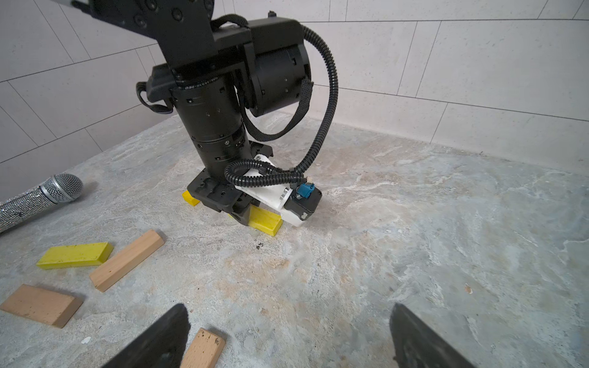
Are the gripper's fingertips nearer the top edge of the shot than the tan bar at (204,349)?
Yes.
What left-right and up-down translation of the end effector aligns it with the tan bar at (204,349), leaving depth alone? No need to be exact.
Translate 83 mm left and 135 mm down.
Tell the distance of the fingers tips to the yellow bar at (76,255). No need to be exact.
The yellow bar at (76,255) is 370 mm away.
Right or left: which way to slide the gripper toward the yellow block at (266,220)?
Looks like left.
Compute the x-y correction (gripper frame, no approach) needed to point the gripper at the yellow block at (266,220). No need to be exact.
You'd move 31 mm left and 84 mm down.
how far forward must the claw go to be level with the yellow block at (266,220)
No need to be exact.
198 mm in the pointing direction.
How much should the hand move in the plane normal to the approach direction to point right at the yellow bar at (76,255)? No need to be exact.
Move 307 mm left and 120 mm down.
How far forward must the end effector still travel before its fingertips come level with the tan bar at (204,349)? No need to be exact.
Close to 58 mm.
